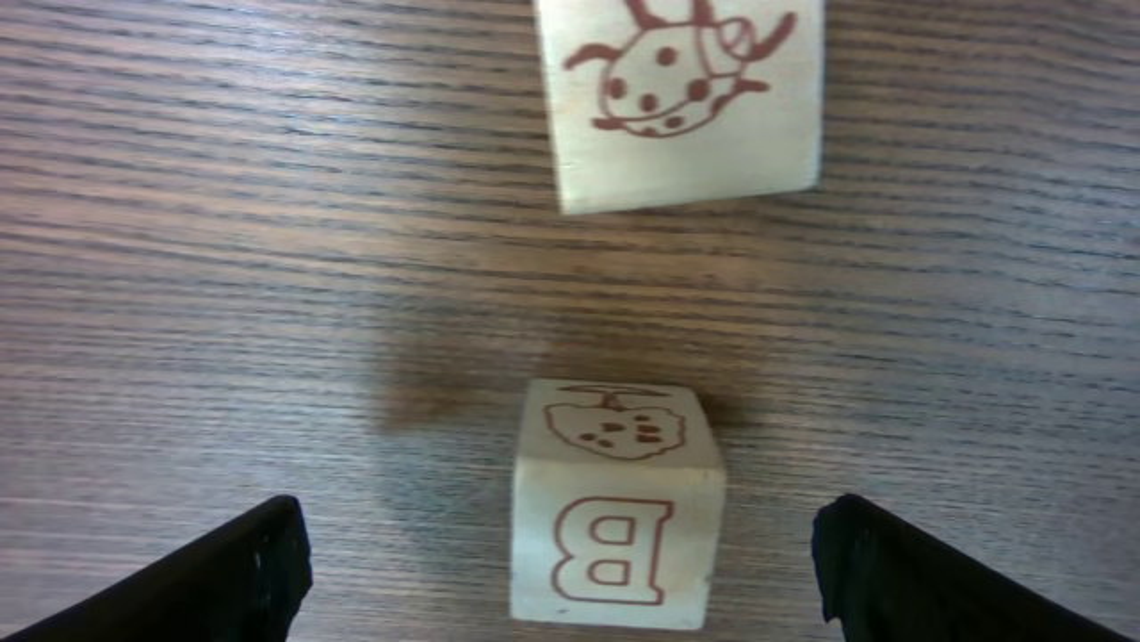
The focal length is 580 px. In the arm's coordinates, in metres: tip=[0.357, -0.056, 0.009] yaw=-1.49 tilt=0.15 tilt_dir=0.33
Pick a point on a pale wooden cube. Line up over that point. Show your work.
Pale wooden cube: pixel (618, 466)
Spot straight below the gripper: (565, 527)
Gap right in the image ≈ 0.007 m
Gap up in the image ≈ 0.017 m
Image right, in the arm's axes = (cos(yaw), sin(yaw)) = (cos(-1.49), sin(-1.49)) = (0.081, -0.997)
Image up, in the arm's axes = (-sin(yaw), cos(yaw)) = (0.997, 0.081)
Move = gap right × image right + gap up × image up = 0.007 × (0.081, -0.997) + 0.017 × (0.997, 0.081) = (0.018, -0.006) m
Goal = tip + move = (0.357, -0.056) + (0.018, -0.006) = (0.375, -0.062) m
Length of the move = √(0.018² + (-0.006)²) = 0.019 m
Lined up before moving (within 0.02 m)? 0.019 < 0.02, so yes
